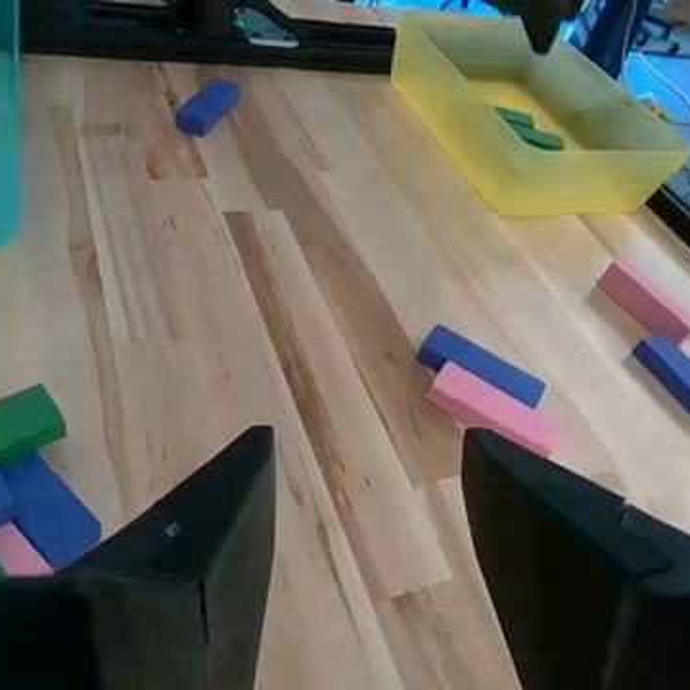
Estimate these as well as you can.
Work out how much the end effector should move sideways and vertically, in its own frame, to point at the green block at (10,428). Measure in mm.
left: 145, down: 68
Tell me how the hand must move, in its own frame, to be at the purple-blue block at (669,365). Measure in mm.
right: 215, down: 101, forward: 286
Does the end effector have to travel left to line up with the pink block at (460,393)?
no
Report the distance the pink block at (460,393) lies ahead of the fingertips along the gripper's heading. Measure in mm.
223
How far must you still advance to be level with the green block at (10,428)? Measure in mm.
135
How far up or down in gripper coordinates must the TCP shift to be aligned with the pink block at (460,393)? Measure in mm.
down: 93
